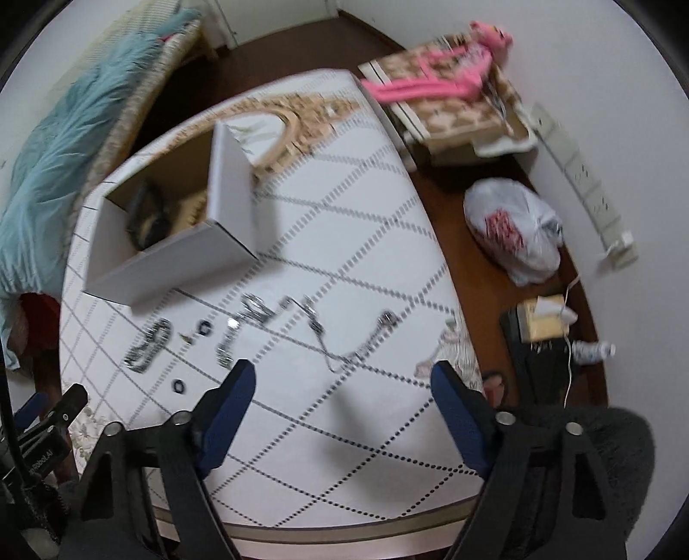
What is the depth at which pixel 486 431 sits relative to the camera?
6.3 cm

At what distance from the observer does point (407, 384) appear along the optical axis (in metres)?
0.175

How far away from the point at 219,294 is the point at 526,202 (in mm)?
635

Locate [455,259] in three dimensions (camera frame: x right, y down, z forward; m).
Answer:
(0.291, -0.087, 0.637)

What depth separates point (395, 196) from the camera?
0.214 m

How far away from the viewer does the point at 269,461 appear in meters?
0.172

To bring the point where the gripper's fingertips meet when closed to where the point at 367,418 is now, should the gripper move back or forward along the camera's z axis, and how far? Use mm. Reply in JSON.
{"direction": "forward", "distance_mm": 43}

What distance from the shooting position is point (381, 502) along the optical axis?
152 mm

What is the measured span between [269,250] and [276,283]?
0.102ft

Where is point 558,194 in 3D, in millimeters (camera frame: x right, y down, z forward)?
(557, -253, 480)

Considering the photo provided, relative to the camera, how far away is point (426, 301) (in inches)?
7.40

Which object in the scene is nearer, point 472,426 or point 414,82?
point 472,426

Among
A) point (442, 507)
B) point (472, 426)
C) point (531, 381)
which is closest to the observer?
point (472, 426)

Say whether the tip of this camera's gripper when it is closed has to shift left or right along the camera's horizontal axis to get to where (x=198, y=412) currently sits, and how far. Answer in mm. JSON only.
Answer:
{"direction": "left", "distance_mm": 48}

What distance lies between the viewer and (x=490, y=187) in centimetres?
56.2

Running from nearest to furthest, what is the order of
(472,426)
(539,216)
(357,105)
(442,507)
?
1. (472,426)
2. (442,507)
3. (357,105)
4. (539,216)

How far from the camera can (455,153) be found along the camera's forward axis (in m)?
0.538

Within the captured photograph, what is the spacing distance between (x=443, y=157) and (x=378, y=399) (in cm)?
60.4

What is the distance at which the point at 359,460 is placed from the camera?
0.539ft

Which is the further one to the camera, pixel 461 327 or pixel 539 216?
pixel 539 216

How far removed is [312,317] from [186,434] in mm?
140

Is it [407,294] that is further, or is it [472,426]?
[407,294]

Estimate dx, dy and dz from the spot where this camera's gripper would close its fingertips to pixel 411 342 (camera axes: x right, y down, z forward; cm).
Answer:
(4.8, -0.2, 5.3)

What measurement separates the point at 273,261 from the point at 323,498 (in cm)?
19.6

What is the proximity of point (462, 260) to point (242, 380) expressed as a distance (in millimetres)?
652

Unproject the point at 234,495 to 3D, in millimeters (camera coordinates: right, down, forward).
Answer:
(-93, 174, 165)

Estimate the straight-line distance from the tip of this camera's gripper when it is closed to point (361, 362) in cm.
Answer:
5.7
